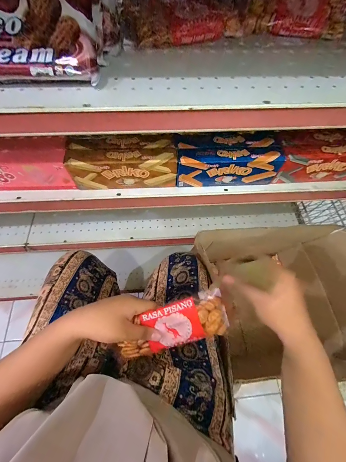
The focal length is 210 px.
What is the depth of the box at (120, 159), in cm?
42.2
